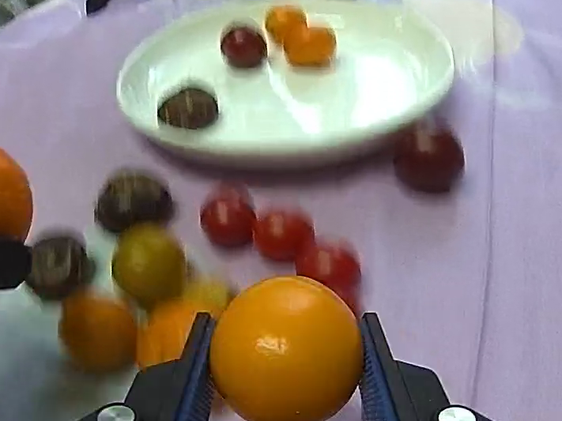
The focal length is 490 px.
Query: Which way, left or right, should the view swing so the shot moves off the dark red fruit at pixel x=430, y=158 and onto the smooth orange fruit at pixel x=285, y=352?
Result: left
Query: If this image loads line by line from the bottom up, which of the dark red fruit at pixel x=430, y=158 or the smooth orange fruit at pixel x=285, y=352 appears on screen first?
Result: the smooth orange fruit
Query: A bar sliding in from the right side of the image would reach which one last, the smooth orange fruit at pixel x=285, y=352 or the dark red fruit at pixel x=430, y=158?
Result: the smooth orange fruit
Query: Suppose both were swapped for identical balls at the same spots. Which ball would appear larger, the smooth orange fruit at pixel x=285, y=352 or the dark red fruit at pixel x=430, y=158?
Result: the smooth orange fruit
